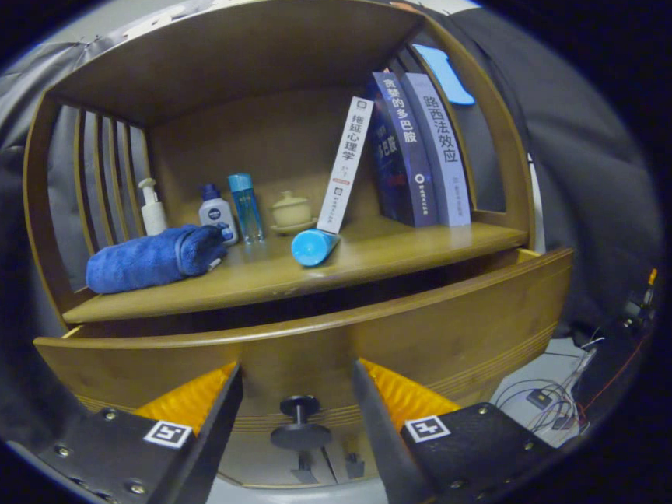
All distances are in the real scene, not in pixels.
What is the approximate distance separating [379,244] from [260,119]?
1.381 feet

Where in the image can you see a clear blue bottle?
[246, 206]

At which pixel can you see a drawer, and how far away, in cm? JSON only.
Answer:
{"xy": [417, 329], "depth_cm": 14.4}

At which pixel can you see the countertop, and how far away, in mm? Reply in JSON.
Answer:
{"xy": [400, 255], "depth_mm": 211}

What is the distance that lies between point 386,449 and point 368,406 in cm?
3.6

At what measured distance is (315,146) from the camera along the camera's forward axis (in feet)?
1.614

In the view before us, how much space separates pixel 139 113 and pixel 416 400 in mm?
630

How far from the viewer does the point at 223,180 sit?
47.4 centimetres

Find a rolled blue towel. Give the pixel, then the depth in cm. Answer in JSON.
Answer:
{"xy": [155, 259], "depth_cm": 21.8}

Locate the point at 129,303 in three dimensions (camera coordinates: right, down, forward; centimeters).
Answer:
(-19.9, 5.5, 18.3)

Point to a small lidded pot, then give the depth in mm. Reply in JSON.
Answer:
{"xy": [292, 210], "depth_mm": 407}

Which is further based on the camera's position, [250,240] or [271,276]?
[250,240]

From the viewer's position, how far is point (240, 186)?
15.83 inches

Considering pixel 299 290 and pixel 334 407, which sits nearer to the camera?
pixel 334 407

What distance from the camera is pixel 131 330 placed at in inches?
7.22

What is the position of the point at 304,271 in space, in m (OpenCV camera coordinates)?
(-0.026, 0.018, 0.209)

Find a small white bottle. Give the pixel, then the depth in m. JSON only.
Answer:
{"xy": [216, 210], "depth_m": 0.421}

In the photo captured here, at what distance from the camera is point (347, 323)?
136 millimetres

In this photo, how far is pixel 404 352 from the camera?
14.5 centimetres

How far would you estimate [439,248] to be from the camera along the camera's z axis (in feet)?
0.703

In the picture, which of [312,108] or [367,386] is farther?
[312,108]

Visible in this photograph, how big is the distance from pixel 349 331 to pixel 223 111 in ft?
1.844

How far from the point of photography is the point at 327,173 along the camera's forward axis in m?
0.509
